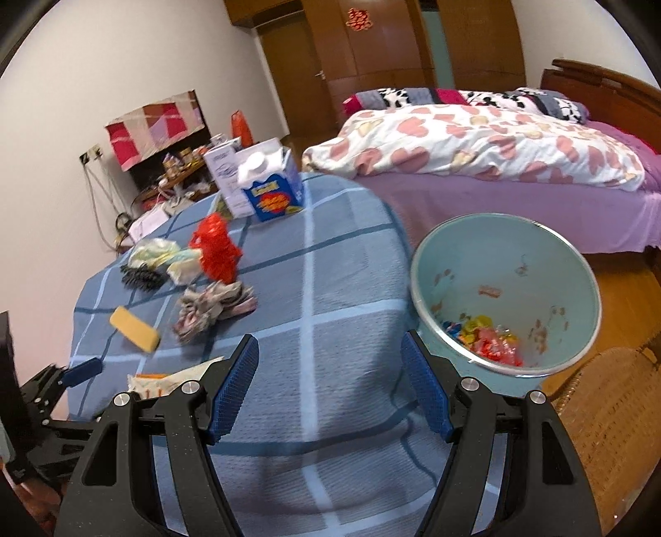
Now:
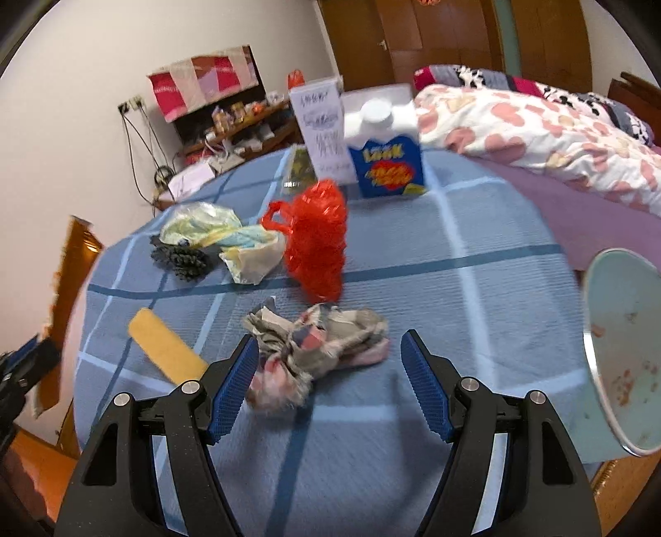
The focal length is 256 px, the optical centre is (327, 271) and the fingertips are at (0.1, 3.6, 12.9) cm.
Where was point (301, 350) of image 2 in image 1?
[200, 303]
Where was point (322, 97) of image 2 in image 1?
[225, 155]
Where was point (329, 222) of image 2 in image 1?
[214, 235]
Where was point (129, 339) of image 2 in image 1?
[110, 335]
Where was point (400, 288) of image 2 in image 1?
[269, 271]
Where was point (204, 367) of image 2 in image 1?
[158, 334]
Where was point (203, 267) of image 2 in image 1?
[158, 281]
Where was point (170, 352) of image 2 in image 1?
[138, 330]
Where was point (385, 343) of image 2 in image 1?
[251, 300]
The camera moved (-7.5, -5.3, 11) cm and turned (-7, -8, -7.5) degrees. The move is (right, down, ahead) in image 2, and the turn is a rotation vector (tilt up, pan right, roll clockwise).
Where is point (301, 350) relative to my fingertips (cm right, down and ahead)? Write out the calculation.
In image 1: (200, 303)
Lens distortion: small
Corrected for the turn = (200, 303) rotated by (7, 8, 7.5) degrees = (241, 257)
Shift in y = 257 - 350 = -93 px
Pixels from centre = 257 - 271 = -14 px
Depth = (focal length × move down - pixels from centre × move ahead) / shift = (256 × (-5.3) - (-14) × 11) / (-93) = (-1356.8 - (-154)) / (-93) = -1202.8 / (-93) = 12.9 cm
Right of the camera ≈ -1.4 cm
Down from the camera ≈ 4.2 cm
Offset = (right, down, depth) - fingertips = (-1.4, 4.2, 12.9) - (0.1, 3.6, 12.9) = (-1.5, 0.6, 0.0) cm
Would the fingertips close on that exact spot? yes
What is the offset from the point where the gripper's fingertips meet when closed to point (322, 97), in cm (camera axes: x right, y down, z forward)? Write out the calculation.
In image 1: (225, 155)
Lens distortion: too large to triangulate
Estimated depth ≈ 22.0 cm
Right of the camera ≈ -0.4 cm
Down from the camera ≈ -18.0 cm
Offset = (right, down, depth) - fingertips = (-0.4, -18.0, 22.0) - (0.1, 3.6, 12.9) = (-0.5, -21.6, 9.1) cm
Would the fingertips close on that exact spot? no
